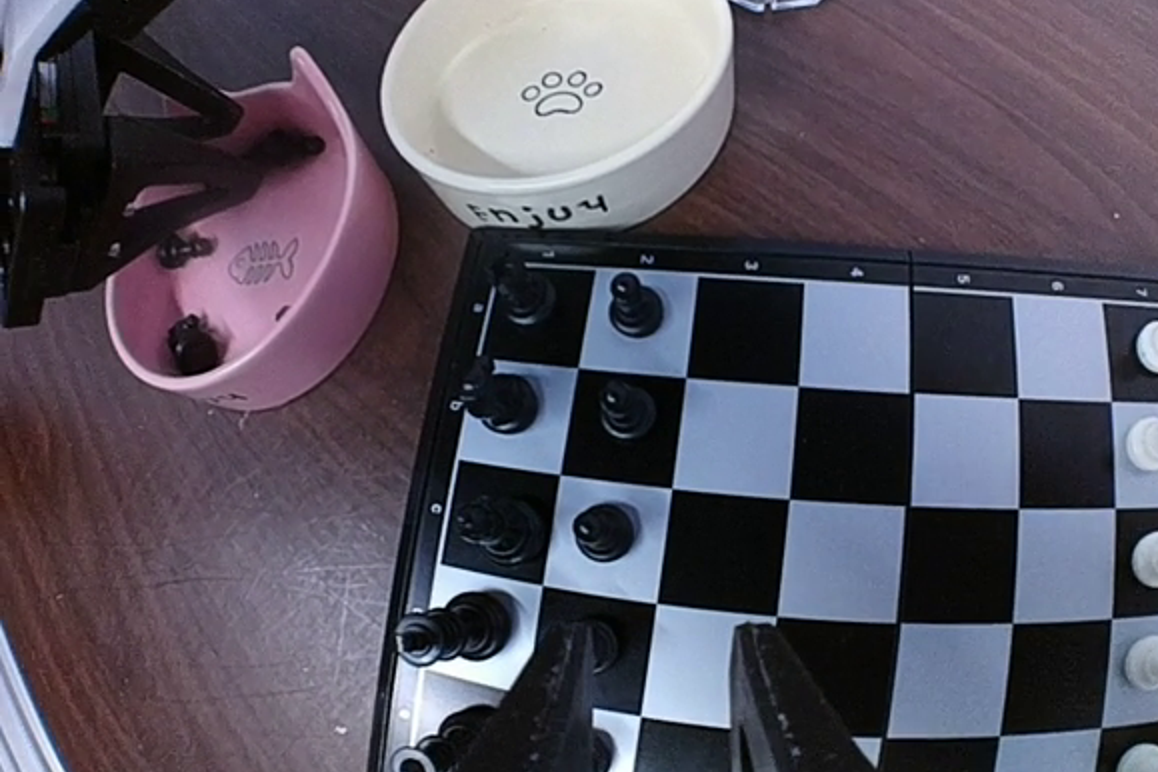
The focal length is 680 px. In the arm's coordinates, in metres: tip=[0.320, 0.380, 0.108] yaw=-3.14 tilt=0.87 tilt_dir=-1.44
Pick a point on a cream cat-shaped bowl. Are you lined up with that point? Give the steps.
Cream cat-shaped bowl: at (557, 85)
Going straight down, the gripper lands at: (706, 633)
Error right in the picture ~ -0.049 m
Error up in the picture ~ 0.190 m
Picture right, in the arm's axes = (cos(yaw), sin(yaw)) = (cos(-3.14), sin(-3.14)) = (-1.000, -0.002)
Picture up, in the arm's axes = (-sin(yaw), cos(yaw)) = (0.002, -1.000)
Move = error right * picture right + error up * picture up = -0.049 * (-1.000, -0.002) + 0.190 * (0.002, -1.000) = (0.049, -0.190) m
Target = tip + move = (0.320, 0.380) + (0.049, -0.190) = (0.369, 0.190) m
Length of the move = sqrt(0.049**2 + (-0.190)**2) = 0.196 m
Lined up (within 0.02 m)? 0.196 >= 0.02, so no
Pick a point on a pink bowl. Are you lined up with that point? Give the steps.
Pink bowl: at (269, 281)
Going straight down, the gripper lands at: (706, 633)
Error right in the picture ~ -0.164 m
Error up in the picture ~ 0.118 m
Picture right, in the arm's axes = (cos(yaw), sin(yaw)) = (cos(-3.14), sin(-3.14)) = (-1.000, -0.002)
Picture up, in the arm's axes = (-sin(yaw), cos(yaw)) = (0.002, -1.000)
Move = error right * picture right + error up * picture up = -0.164 * (-1.000, -0.002) + 0.118 * (0.002, -1.000) = (0.164, -0.118) m
Target = tip + move = (0.320, 0.380) + (0.164, -0.118) = (0.484, 0.262) m
Length of the move = sqrt(0.164**2 + (-0.118)**2) = 0.202 m
Lined up (within 0.02 m)? 0.202 >= 0.02, so no
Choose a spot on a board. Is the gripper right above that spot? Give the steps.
Board: at (883, 471)
Going straight down, the gripper lands at: (706, 633)
Error right in the picture ~ 0.049 m
Error up in the picture ~ 0.040 m
Picture right, in the arm's axes = (cos(yaw), sin(yaw)) = (cos(-3.14), sin(-3.14)) = (-1.000, -0.002)
Picture up, in the arm's axes = (-sin(yaw), cos(yaw)) = (0.002, -1.000)
Move = error right * picture right + error up * picture up = 0.049 * (-1.000, -0.002) + 0.040 * (0.002, -1.000) = (-0.049, -0.040) m
Target = tip + move = (0.320, 0.380) + (-0.049, -0.040) = (0.271, 0.340) m
Length of the move = sqrt((-0.049)**2 + (-0.040)**2) = 0.063 m
Lined up (within 0.02 m)? 0.063 >= 0.02, so no
